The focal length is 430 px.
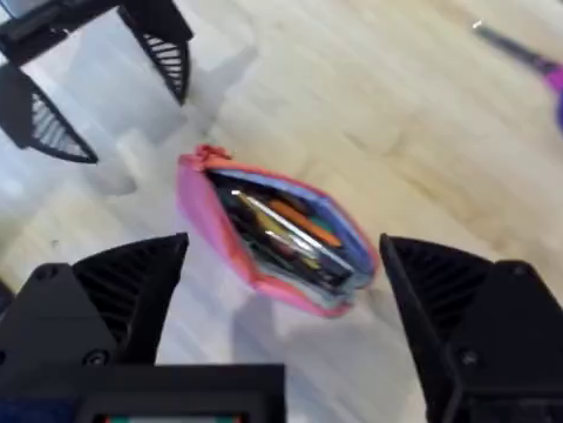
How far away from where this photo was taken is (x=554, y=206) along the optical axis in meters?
0.468

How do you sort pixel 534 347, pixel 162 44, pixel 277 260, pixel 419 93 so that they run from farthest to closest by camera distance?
pixel 419 93
pixel 277 260
pixel 162 44
pixel 534 347

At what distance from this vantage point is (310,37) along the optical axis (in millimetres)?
521

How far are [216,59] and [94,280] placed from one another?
427 millimetres

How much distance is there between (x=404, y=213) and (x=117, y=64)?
0.380 meters

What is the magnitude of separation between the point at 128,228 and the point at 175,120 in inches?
5.32

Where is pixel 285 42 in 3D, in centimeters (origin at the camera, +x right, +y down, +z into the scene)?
(0.5, -20.5, 52.0)

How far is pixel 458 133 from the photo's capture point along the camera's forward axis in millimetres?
489

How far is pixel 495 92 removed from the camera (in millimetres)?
501

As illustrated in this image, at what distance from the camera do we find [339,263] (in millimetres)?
424

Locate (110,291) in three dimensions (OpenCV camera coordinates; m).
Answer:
(-0.055, 0.026, 0.139)

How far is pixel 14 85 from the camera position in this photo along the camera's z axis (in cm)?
32.7

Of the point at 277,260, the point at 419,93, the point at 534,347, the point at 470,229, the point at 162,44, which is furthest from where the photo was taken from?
the point at 419,93

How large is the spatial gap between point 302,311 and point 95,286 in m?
0.330

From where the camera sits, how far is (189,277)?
46.0 centimetres

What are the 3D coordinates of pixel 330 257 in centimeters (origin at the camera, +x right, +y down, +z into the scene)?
(4.8, 4.6, 42.6)

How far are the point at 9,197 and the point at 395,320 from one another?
0.445 metres

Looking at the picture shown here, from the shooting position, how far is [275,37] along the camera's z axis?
52.1 cm

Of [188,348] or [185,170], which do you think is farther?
[188,348]

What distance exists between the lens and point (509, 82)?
1.653 feet

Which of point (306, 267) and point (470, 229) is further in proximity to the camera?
point (470, 229)

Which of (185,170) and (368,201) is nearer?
(185,170)

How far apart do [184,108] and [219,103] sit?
4.2 centimetres
